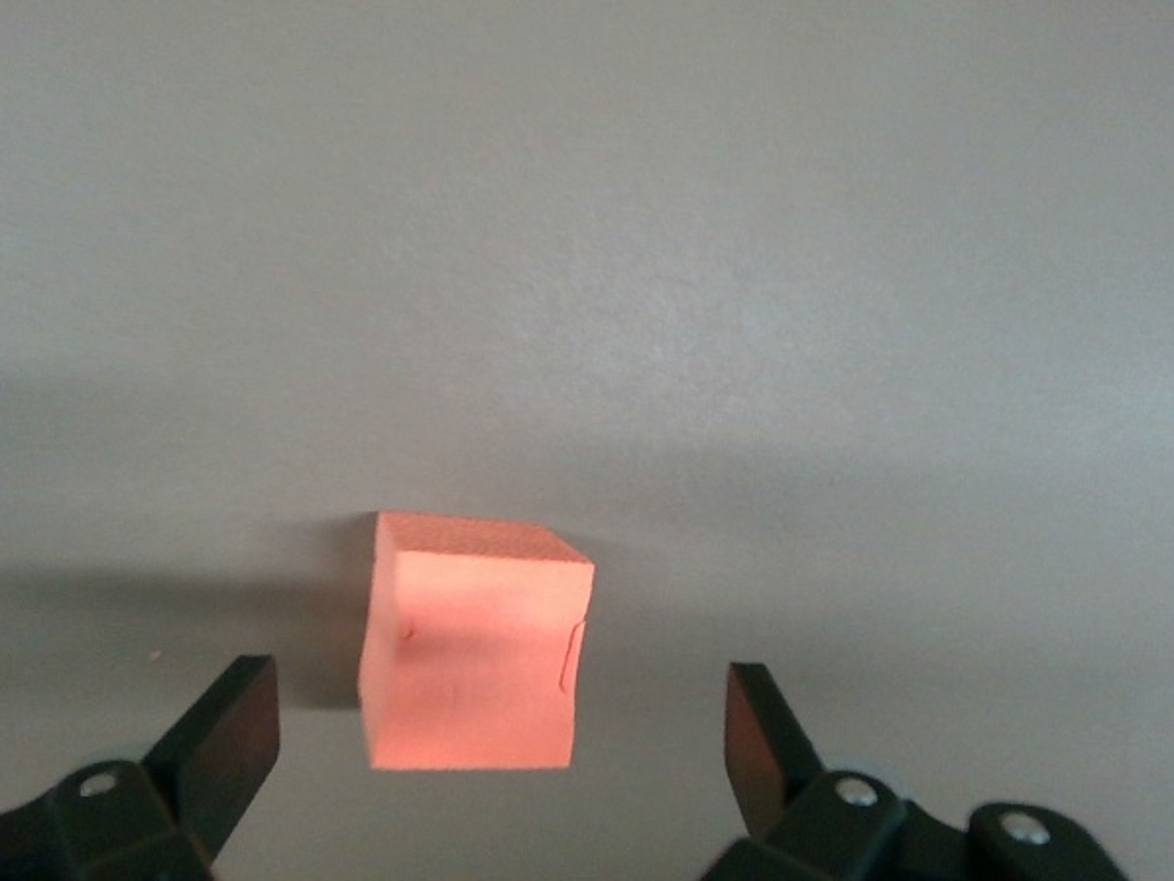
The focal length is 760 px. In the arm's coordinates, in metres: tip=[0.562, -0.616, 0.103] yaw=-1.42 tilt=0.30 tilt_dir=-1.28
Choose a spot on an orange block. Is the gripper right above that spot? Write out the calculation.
Orange block: pixel (476, 642)
Going straight down, the gripper lands at: (463, 637)
Error right in the picture ~ 0.004 m
Error up in the picture ~ -0.002 m
Picture right, in the arm's axes = (cos(yaw), sin(yaw)) = (cos(-1.42), sin(-1.42)) = (0.150, -0.989)
Picture up, in the arm's axes = (-sin(yaw), cos(yaw)) = (0.989, 0.150)
Move = error right * picture right + error up * picture up = 0.004 * (0.150, -0.989) + (-0.002) * (0.989, 0.150) = (-0.001, -0.004) m
Target = tip + move = (0.562, -0.616) + (-0.001, -0.004) = (0.561, -0.620) m
Distance to move = sqrt((-0.001)**2 + (-0.004)**2) = 0.004 m
Lined up (within 0.02 m)? 0.004 < 0.02, so yes
